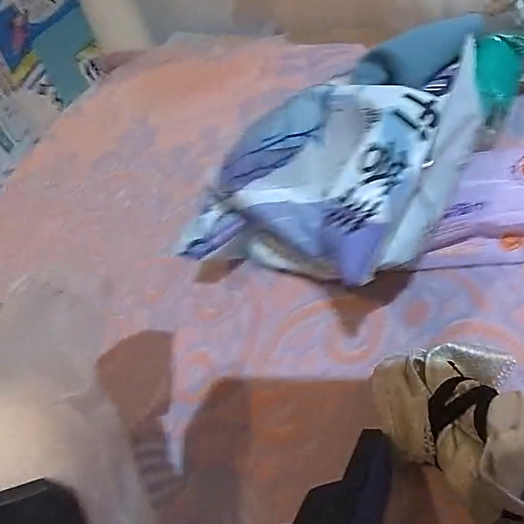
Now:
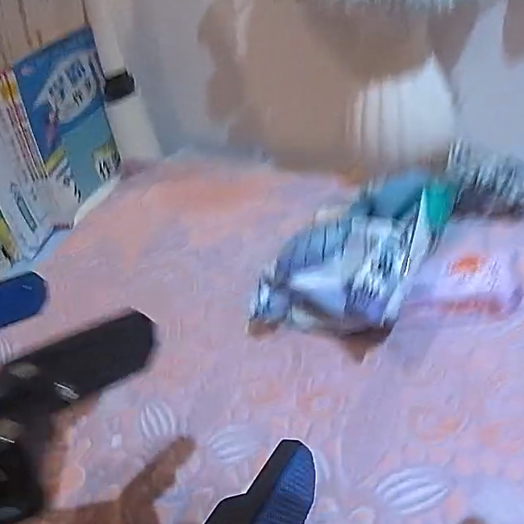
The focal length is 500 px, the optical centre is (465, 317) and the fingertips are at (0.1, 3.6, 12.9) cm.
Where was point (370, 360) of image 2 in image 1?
[371, 332]
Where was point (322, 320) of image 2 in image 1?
[292, 259]
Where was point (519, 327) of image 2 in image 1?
out of view
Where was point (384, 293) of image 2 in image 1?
[386, 213]
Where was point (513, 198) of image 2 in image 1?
out of view
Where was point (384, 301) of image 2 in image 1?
[388, 228]
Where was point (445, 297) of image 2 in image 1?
[510, 220]
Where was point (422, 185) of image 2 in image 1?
[467, 33]
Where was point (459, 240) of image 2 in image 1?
out of view
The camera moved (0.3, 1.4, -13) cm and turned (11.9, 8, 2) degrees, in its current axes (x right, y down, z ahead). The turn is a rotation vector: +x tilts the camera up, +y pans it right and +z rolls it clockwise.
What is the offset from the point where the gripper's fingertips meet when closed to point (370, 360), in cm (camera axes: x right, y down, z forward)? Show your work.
Match in image 1: (371, 332)
Lens distortion: small
Without the rotation = (371, 332) rotated by (-11.9, -8, -2) degrees = (295, 446)
Parallax in y = 446 - 360 = 86 px
Pixels from centre = 446 - 317 = 129 px
Depth = (focal length * move down - pixels from centre * move ahead) / parallax = (500 * 1.4 - 129 * (-13)) / 86 = (700 - (-1677)) / 86 = 2377 / 86 = 27.6 cm
Right of the camera = (x - centre x) * depth / focal length = (370 - 465) * 27.6 / 500 = -5.2 cm
Down from the camera = (y - centre y) * depth / focal length = (360 - 317) * 27.6 / 500 = 2.4 cm
Offset = (right, down, depth) - fingertips = (-5.2, 2.4, 27.6) - (0.1, 3.6, 12.9) = (-5.3, -1.2, 14.7) cm
Would closing now pinch that exact spot? no
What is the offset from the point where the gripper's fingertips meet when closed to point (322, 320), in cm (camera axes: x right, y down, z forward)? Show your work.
Match in image 1: (292, 259)
Lens distortion: small
Without the rotation = (292, 259) rotated by (-11.9, -8, -2) degrees = (209, 371)
Parallax in x = 209 - 322 = -113 px
Pixels from centre = 209 - 465 = -256 px
Depth = (focal length * move right - pixels from centre * move ahead) / parallax = (500 * 0.3 - (-256) * (-13)) / (-113) = (150 - 3328) / (-113) = -3178 / (-113) = 28.1 cm
Right of the camera ≈ -8.3 cm
Down from the camera ≈ 0.2 cm
Offset = (right, down, depth) - fingertips = (-8.3, 0.2, 28.1) - (0.1, 3.6, 12.9) = (-8.4, -3.4, 15.2) cm
Would closing now pinch that exact spot? no
